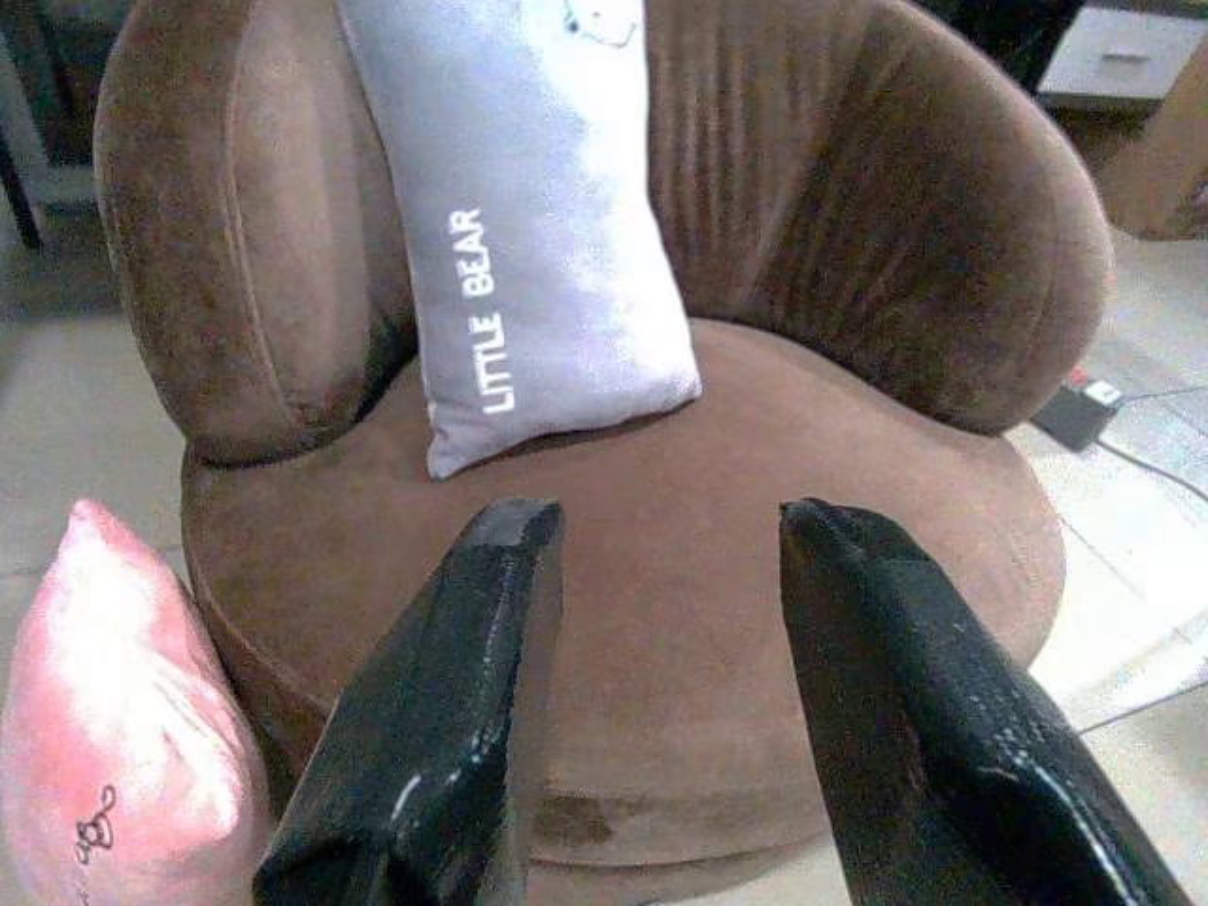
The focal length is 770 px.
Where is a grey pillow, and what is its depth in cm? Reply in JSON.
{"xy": [510, 210], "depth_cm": 56.1}
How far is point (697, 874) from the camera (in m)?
0.684
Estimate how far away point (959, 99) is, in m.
0.733
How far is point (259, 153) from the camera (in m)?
0.514
